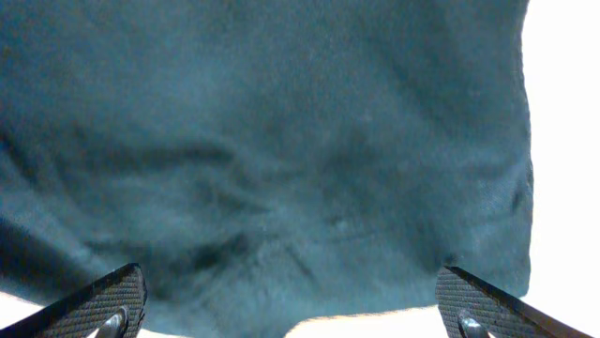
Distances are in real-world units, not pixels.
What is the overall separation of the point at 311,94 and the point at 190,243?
0.073 meters

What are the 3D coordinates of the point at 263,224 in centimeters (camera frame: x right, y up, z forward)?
(-1.2, -2.1, 11.4)

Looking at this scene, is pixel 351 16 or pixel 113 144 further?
pixel 113 144

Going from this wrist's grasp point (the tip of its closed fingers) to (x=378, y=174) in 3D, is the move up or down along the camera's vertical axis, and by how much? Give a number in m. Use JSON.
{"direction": "up", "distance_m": 0.033}

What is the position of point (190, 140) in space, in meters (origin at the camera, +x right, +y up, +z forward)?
(-0.035, 0.009, 0.100)

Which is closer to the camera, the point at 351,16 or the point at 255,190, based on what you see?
the point at 351,16

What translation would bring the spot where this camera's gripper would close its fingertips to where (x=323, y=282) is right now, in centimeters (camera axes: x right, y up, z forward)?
(1.1, -1.1, 2.8)

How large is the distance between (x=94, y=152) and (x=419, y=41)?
112 millimetres

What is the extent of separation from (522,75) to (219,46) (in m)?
0.088

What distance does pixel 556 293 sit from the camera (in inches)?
4.94

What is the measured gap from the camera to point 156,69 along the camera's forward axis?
3.60 inches

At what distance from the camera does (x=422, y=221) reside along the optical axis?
0.107m

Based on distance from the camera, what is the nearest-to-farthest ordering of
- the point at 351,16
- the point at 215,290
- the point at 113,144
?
the point at 351,16 < the point at 113,144 < the point at 215,290

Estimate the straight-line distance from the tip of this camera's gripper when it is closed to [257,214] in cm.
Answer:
2.9

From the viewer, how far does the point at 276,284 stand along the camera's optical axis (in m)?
0.124

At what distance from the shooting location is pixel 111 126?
0.101 metres

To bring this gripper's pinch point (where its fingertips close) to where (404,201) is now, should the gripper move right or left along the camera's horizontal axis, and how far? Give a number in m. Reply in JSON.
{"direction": "right", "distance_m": 0.038}

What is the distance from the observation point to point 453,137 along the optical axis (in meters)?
0.096

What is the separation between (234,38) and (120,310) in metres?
0.081

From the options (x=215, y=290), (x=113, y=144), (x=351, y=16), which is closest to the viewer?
(x=351, y=16)

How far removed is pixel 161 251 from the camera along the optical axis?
0.391ft

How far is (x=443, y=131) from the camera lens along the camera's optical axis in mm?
95

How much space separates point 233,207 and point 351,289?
5.8 centimetres

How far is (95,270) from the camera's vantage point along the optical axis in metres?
0.125

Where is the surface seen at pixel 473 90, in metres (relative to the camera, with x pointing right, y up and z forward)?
(0.052, 0.023, 0.089)

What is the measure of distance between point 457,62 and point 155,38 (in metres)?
0.087
